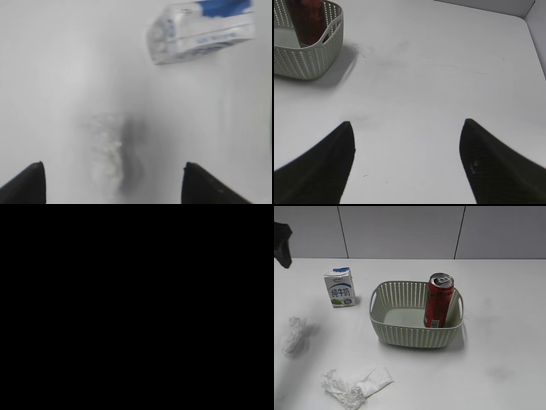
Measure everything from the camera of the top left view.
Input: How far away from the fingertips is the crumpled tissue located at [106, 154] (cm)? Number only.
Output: 19.5
